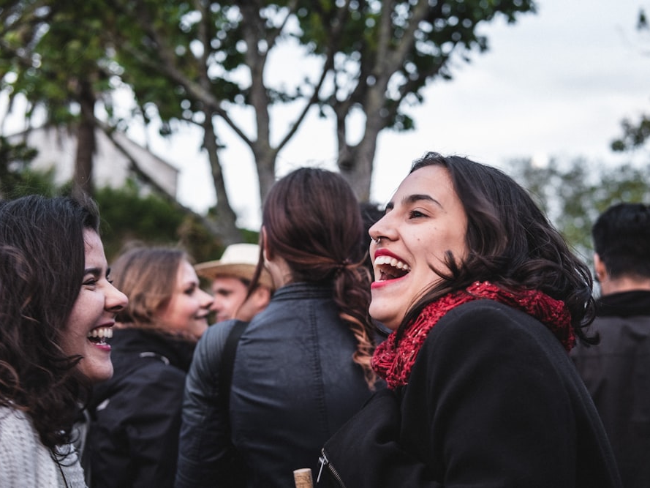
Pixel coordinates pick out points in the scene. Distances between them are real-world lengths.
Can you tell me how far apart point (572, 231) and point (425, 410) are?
30.9 m

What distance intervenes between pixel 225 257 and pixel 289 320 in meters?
2.38

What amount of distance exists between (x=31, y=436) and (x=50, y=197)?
80 cm

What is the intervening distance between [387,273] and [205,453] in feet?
3.53

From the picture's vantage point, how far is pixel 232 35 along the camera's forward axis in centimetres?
822

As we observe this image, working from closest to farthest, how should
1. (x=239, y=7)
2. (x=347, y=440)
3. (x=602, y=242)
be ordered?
(x=347, y=440)
(x=602, y=242)
(x=239, y=7)

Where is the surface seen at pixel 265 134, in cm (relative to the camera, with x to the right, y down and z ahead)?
(-61, -112, 727)

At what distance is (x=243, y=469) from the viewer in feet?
8.66

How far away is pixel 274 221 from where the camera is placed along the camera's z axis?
2.64 meters

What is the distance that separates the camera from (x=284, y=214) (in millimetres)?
2637

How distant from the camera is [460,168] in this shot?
6.28 feet

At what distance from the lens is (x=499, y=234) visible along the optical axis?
1764mm

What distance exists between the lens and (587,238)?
31.8 meters

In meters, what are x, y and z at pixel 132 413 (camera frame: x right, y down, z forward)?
(-0.82, 0.72, 3.05)

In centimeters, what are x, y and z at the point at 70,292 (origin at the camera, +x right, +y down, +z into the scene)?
(-73, 14, 204)

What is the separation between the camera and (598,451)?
5.07 ft

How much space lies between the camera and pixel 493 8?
299 inches

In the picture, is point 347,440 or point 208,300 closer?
point 347,440

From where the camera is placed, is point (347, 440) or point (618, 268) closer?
point (347, 440)

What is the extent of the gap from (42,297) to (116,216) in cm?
1549

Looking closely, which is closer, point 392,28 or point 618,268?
point 618,268

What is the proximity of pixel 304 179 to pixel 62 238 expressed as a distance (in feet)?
3.19

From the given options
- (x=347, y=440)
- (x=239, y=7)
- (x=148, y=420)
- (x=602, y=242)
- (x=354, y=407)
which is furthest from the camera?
(x=239, y=7)
